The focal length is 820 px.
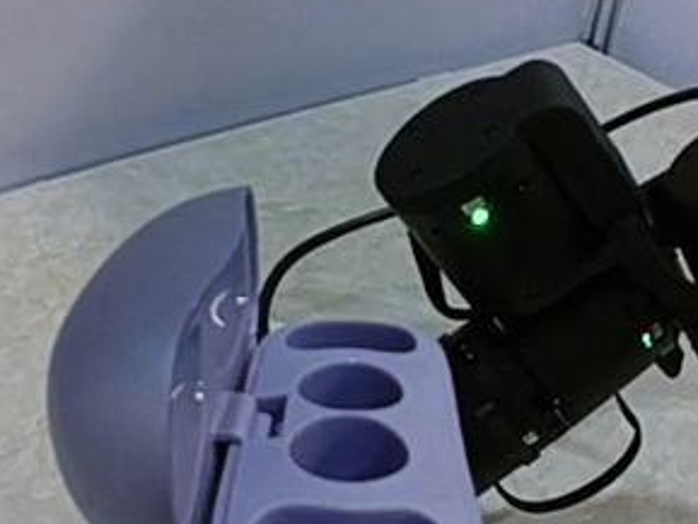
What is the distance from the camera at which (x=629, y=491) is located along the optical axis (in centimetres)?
40.9

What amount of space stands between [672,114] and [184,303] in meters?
0.806

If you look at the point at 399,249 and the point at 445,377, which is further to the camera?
the point at 399,249

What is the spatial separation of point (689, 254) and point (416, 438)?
21.2 cm

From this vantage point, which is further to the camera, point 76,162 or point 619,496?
point 76,162

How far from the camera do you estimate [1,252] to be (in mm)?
509

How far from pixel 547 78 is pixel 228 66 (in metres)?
0.453

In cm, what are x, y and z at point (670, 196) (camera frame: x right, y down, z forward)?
(11.8, -2.2, 28.5)

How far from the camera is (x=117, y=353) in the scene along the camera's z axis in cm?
7.7

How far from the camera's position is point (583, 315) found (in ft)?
0.901

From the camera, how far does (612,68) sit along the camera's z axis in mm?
873

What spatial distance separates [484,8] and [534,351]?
624 mm

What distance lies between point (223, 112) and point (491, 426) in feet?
1.530

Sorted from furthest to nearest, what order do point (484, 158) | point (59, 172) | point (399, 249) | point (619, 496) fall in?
point (59, 172)
point (399, 249)
point (619, 496)
point (484, 158)

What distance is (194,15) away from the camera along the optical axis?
2.003 ft

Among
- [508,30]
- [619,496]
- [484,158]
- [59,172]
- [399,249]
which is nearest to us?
[484,158]

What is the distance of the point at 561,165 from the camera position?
240 mm

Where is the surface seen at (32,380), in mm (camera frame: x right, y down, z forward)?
(-173, 67, 427)

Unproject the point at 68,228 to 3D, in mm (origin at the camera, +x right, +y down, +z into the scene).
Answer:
(-191, -21, 540)

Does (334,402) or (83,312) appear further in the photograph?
(334,402)

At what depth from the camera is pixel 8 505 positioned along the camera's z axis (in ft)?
1.183

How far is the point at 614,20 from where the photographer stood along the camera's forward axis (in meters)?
0.966
